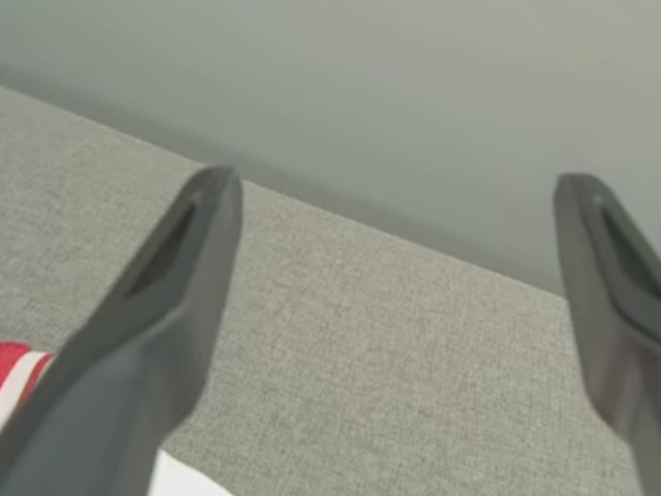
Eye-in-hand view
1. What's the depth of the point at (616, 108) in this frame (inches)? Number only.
20.6
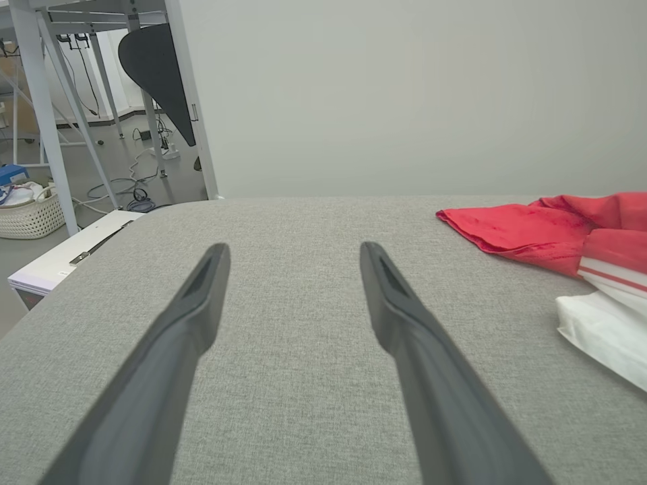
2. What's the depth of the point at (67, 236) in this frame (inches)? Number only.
43.3
